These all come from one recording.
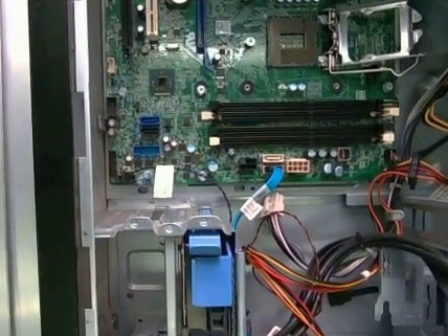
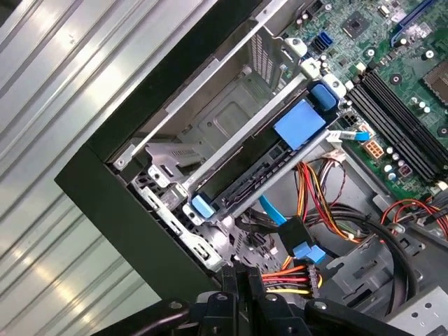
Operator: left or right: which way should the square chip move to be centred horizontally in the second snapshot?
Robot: Left
